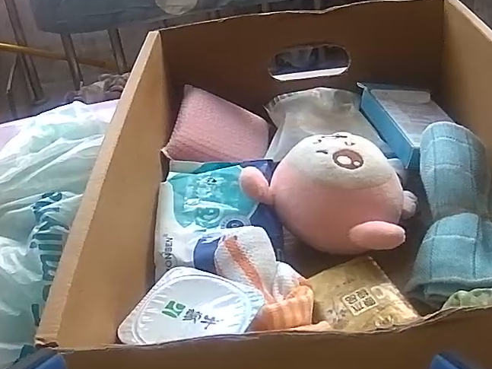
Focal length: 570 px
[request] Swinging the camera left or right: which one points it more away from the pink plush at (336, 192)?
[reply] Left
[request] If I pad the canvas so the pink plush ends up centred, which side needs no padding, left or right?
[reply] Left
